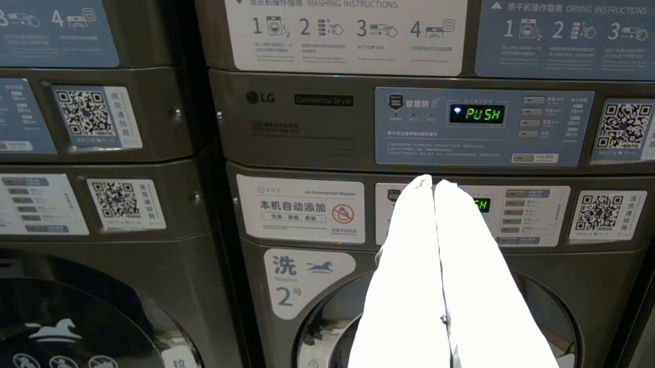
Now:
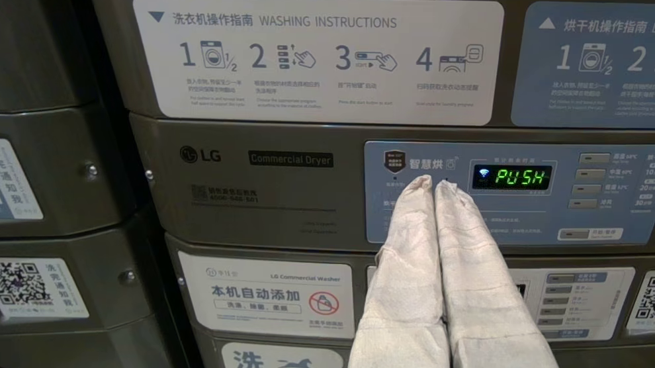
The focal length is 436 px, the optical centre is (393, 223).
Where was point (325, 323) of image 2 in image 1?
[343, 230]
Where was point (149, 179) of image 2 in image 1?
[219, 119]
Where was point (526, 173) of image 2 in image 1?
[487, 111]
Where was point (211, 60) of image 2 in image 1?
[273, 29]
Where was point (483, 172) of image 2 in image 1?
[457, 110]
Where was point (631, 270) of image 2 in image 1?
[567, 188]
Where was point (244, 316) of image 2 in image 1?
[283, 225]
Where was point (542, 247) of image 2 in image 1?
[501, 168]
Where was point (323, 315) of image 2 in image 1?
[342, 224]
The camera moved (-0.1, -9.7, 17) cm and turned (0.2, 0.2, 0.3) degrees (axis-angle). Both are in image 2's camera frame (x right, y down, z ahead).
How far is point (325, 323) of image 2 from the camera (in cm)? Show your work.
Match in image 1: (343, 230)
Lens distortion: small
Corrected for the turn = (343, 230) rotated by (-0.2, -0.2, -0.3) degrees = (341, 232)
Parallax in y = 232 - 323 = -91 px
Pixels from centre = 232 - 223 = 9 px
Depth = (focal length · move down - pixels from centre · move ahead) / parallax = (436 · (-9.7) - 9 · 17) / (-91) = (-4229.2 - 153) / (-91) = -4382.2 / (-91) = 48.2 cm
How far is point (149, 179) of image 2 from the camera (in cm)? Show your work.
Match in image 1: (219, 119)
Lens distortion: small
Corrected for the turn = (219, 119) rotated by (-0.2, -0.2, -0.3) degrees = (217, 121)
Parallax in x = 217 - 149 = 68 px
Pixels from centre = 217 - 393 = -176 px
Depth = (focal length · move right - pixels from centre · move ahead) / parallax = (436 · (-0.1) - (-176) · 17) / 68 = (-43.6 - (-2992)) / 68 = 2948.4 / 68 = 43.4 cm
